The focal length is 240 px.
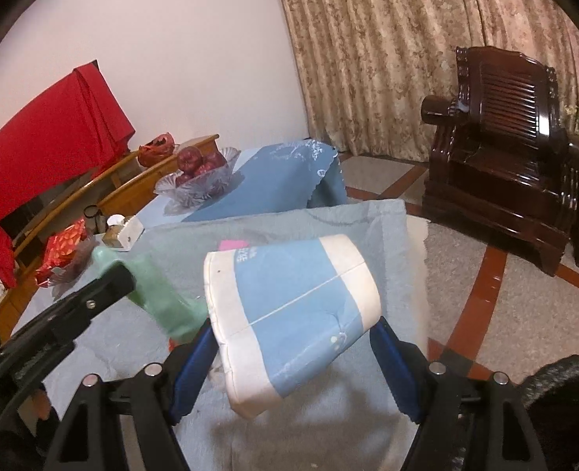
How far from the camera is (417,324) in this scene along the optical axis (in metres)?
0.19

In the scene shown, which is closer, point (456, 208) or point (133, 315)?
point (133, 315)

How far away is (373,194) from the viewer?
1.45 meters

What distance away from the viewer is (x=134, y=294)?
0.13 metres

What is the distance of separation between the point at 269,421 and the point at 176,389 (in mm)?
150

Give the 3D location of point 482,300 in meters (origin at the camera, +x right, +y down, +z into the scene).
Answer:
(0.715, 0.222, 0.659)

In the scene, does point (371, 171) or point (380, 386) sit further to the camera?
point (371, 171)

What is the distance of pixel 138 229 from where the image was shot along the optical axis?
21.66 inches

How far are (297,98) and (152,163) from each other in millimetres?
1613

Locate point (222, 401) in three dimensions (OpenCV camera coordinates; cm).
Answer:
(-6.6, 15.6, 18.4)

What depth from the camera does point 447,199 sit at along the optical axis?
95.2 cm

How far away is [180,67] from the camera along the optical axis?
1333mm

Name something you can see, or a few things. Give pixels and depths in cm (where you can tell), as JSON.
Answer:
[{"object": "glove", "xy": [157, 299]}, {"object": "tablecloth", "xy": [314, 440], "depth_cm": 13.9}, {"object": "pink packet", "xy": [232, 245]}, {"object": "dark wooden armchair", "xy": [503, 153]}]

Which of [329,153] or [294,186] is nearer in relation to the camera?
[294,186]

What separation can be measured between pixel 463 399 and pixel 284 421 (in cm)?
16.5

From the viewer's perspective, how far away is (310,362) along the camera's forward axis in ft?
0.26

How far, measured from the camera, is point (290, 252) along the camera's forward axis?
0.11 metres

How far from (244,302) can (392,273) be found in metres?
0.18
